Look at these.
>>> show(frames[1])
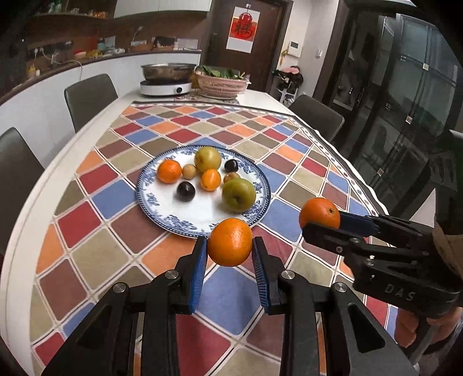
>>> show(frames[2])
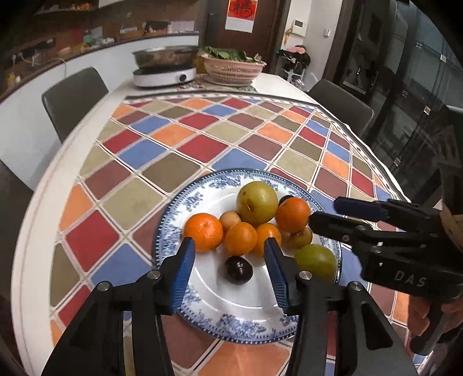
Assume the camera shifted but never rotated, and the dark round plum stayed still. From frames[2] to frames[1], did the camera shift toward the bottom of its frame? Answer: Yes.
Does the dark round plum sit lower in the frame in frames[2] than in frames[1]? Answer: Yes.
